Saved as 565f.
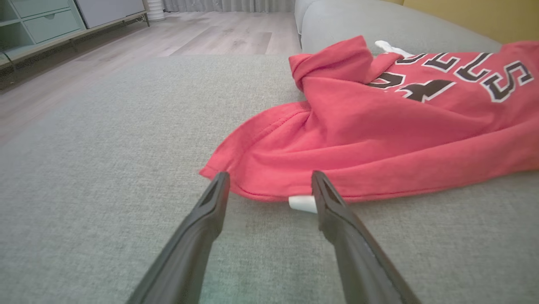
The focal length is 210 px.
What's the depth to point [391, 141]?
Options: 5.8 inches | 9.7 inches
5.8 inches
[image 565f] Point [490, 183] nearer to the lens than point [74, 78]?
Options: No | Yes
Yes
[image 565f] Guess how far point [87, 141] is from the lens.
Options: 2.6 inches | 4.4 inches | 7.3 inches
7.3 inches
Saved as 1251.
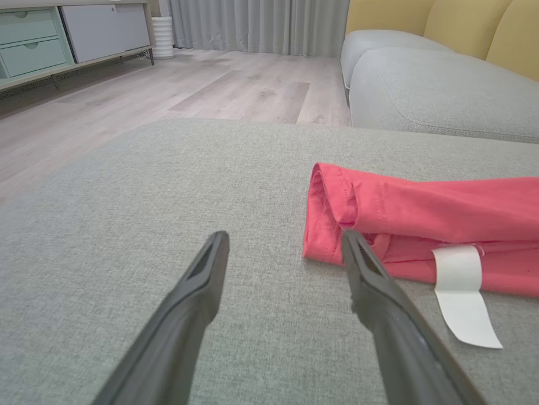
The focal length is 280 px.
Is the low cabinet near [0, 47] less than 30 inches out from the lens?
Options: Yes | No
No
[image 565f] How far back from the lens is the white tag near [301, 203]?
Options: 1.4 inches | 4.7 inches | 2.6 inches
4.7 inches
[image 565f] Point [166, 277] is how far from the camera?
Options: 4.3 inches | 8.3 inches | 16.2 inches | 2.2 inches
2.2 inches
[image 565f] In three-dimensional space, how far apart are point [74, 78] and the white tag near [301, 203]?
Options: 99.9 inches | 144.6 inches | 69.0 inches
69.0 inches
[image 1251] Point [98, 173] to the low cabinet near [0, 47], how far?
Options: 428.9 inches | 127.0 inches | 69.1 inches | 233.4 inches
69.1 inches
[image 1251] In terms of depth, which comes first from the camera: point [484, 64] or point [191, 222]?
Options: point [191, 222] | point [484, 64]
point [191, 222]
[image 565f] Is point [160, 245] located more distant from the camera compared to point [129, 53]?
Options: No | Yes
No
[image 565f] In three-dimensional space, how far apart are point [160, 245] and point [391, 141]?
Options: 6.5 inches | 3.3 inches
6.5 inches
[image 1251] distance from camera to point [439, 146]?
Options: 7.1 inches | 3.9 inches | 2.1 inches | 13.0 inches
13.0 inches
